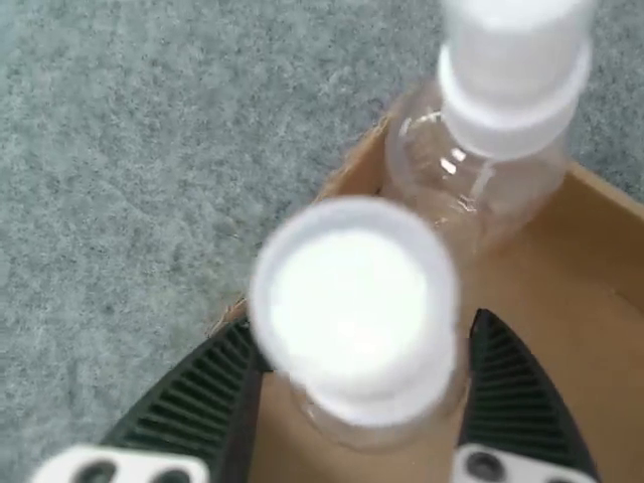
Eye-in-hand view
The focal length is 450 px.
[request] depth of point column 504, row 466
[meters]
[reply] Approximately 0.075m
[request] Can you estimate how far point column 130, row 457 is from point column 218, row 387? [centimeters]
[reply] Approximately 2.7cm
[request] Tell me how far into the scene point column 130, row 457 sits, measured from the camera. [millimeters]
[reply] Approximately 74mm
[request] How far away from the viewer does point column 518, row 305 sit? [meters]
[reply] Approximately 0.226m
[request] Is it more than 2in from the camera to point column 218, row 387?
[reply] Yes
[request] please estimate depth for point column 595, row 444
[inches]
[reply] Approximately 8.2in
